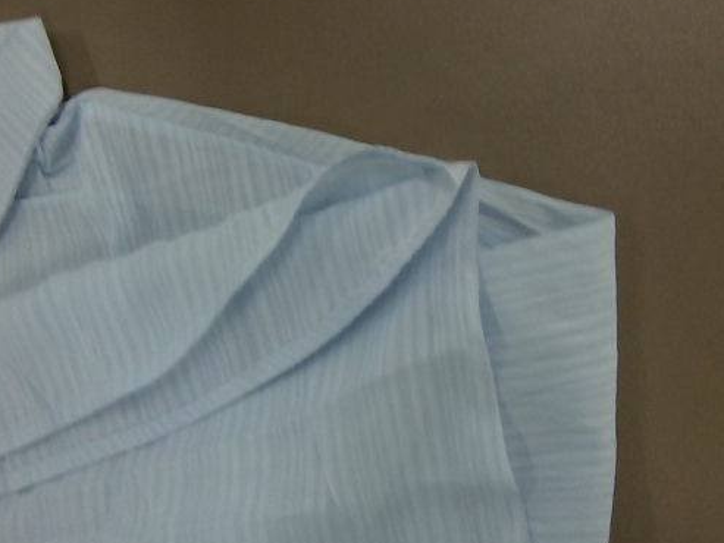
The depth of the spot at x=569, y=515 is twenty-two centimetres.
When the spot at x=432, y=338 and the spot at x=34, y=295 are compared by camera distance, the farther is the spot at x=34, y=295.
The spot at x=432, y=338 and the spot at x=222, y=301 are eight centimetres apart.
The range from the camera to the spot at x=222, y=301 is twenty-seven centimetres.
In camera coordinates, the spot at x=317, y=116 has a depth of twenty-seven centimetres.
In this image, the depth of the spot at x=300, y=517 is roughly twenty-five centimetres.
